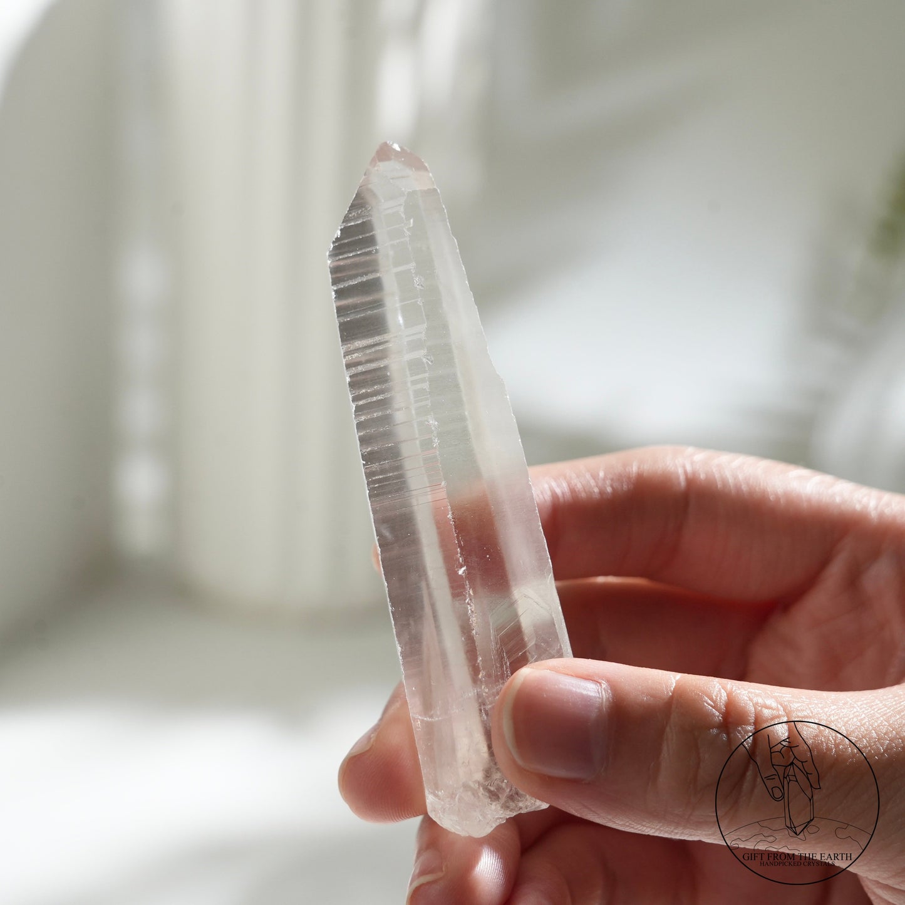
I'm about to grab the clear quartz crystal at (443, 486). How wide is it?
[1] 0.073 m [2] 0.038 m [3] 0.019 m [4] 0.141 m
[3]

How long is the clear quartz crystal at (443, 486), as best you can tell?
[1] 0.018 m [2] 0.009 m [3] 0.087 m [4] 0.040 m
[3]

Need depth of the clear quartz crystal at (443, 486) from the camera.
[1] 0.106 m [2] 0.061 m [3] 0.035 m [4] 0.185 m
[4]

